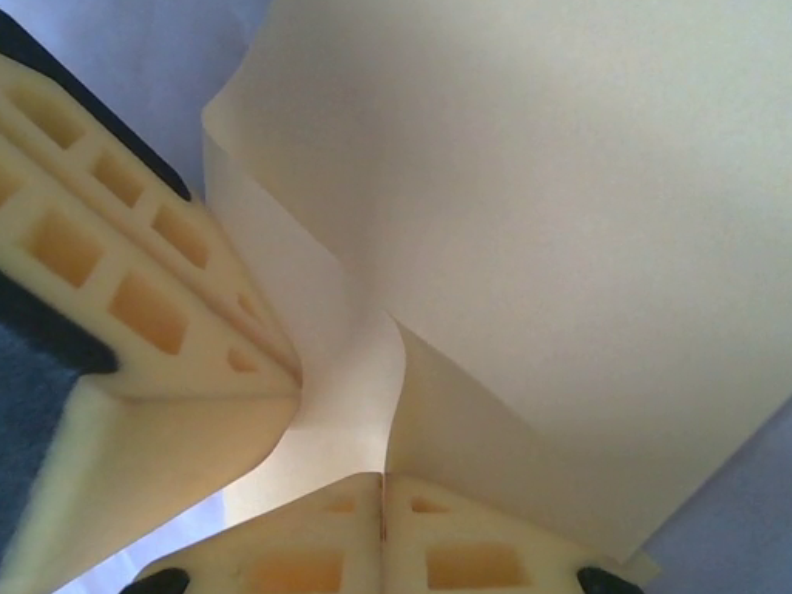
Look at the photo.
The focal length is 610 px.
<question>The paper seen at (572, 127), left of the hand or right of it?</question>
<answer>right</answer>
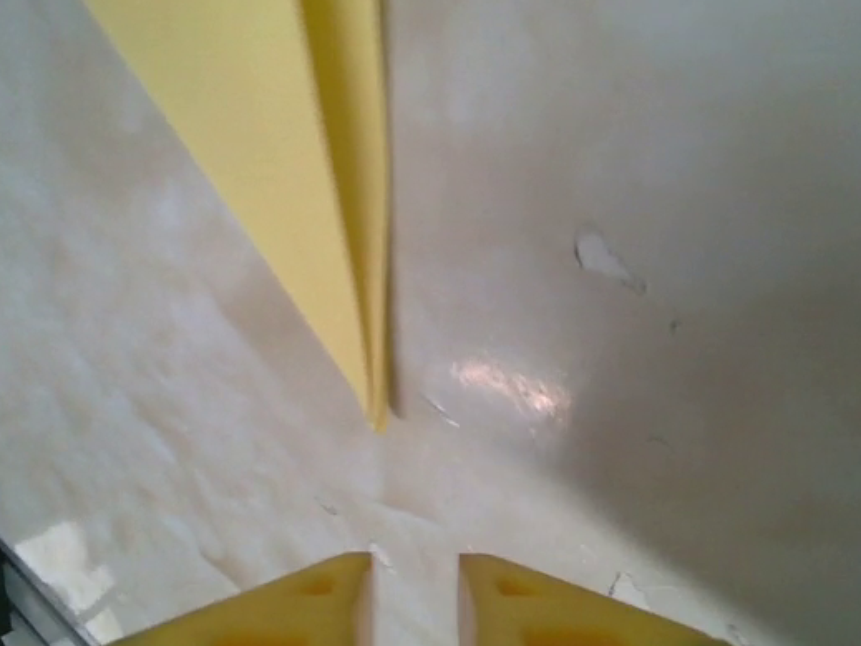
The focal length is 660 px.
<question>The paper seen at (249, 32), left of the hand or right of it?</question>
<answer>left</answer>
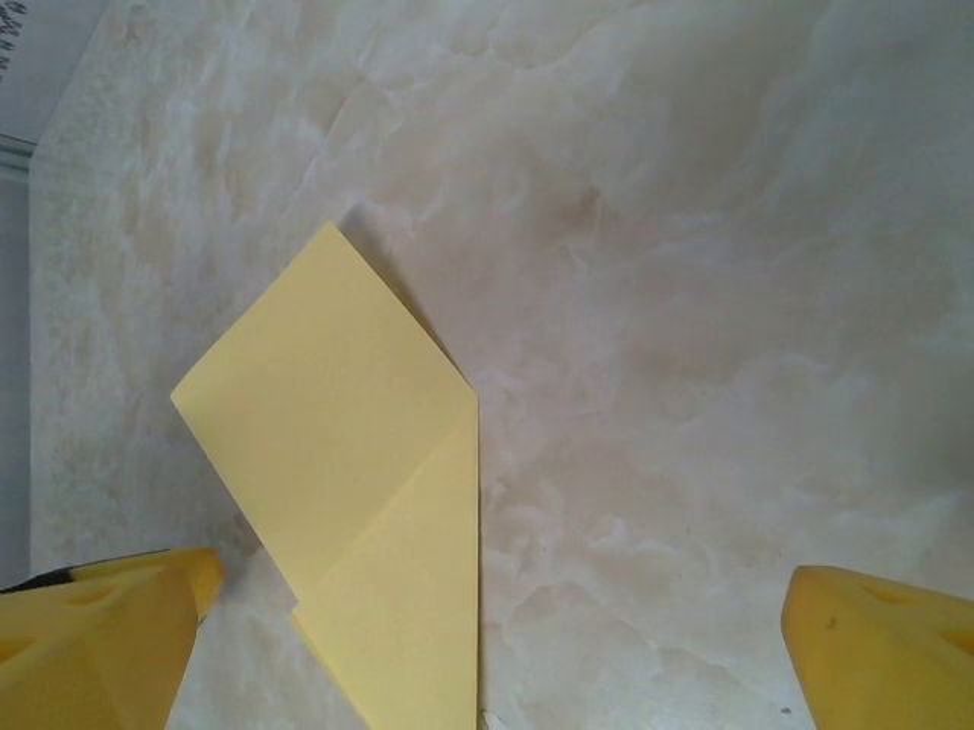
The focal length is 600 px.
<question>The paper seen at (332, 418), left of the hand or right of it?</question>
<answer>left</answer>
